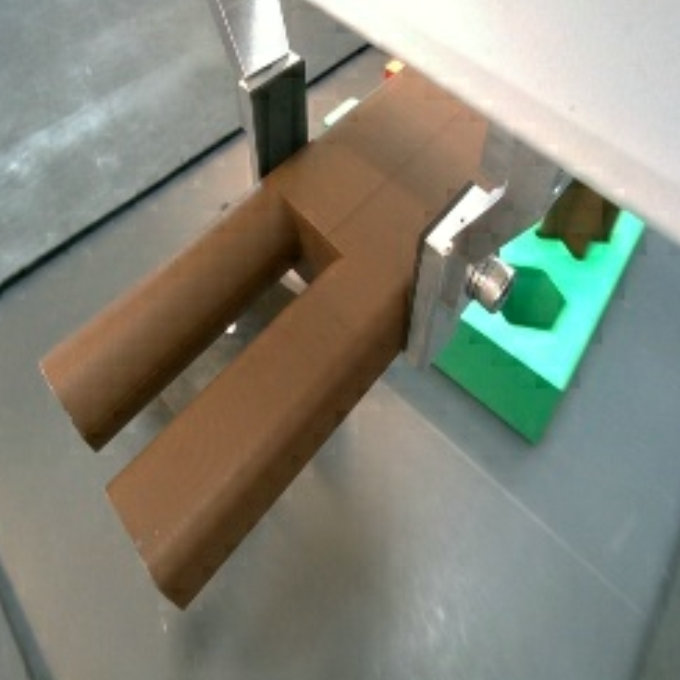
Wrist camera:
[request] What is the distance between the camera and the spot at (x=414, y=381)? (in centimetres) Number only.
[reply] 33.3
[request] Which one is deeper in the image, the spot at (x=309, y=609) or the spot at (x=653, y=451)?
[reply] spot at (x=653, y=451)
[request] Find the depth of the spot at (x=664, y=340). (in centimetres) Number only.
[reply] 35.2
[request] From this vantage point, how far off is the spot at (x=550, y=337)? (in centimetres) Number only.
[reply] 28.8
